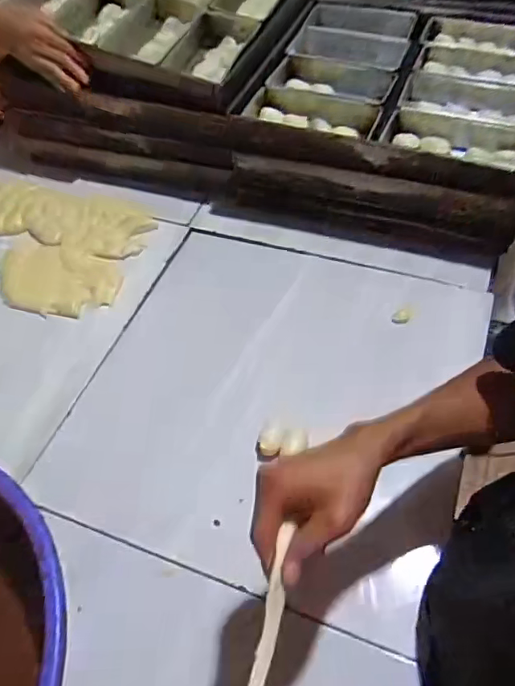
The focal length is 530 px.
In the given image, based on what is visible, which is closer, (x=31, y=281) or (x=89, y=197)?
(x=31, y=281)

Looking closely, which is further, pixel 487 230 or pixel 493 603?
pixel 487 230

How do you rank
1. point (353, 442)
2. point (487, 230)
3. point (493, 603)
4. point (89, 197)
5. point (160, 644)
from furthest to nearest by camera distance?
point (89, 197) → point (487, 230) → point (160, 644) → point (493, 603) → point (353, 442)

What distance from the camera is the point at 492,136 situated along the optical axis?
792mm

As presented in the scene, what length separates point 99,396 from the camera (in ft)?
2.713

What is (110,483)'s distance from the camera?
84.3cm

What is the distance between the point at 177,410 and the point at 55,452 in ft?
0.642

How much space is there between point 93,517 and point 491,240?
744 millimetres

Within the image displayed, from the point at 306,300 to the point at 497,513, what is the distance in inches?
16.62

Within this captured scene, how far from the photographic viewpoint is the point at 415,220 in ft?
2.684

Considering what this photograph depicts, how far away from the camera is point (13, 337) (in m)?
0.822

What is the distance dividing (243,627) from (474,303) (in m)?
0.580

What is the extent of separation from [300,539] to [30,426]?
1.839 feet

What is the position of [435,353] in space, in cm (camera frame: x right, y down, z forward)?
(29.9, 1.8, 88.0)

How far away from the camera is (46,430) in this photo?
794mm

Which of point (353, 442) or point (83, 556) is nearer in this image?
point (353, 442)

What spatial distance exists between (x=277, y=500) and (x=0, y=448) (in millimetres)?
560

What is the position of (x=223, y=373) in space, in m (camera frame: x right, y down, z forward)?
(-0.056, 0.050, 0.874)

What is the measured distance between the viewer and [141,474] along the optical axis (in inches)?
33.91

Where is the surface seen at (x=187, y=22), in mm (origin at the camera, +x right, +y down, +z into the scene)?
(-126, -576, 948)

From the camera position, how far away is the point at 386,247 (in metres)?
0.853

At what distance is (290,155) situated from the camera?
2.649ft

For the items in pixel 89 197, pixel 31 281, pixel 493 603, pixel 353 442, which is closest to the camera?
pixel 353 442
